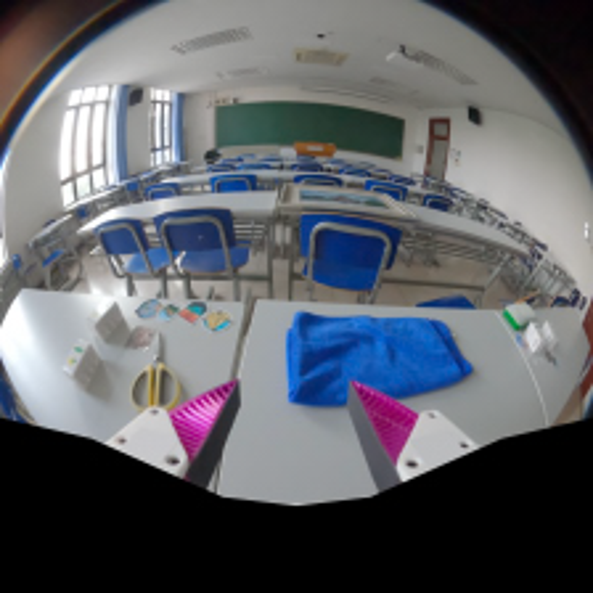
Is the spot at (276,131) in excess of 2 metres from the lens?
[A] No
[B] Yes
[B]
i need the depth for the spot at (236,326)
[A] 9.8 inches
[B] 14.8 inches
[B]
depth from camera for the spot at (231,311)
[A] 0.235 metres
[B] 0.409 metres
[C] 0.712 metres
[B]
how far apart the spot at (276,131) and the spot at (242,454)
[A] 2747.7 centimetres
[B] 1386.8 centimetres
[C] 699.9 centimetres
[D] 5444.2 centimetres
[C]
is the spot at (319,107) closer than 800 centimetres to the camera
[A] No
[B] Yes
[B]
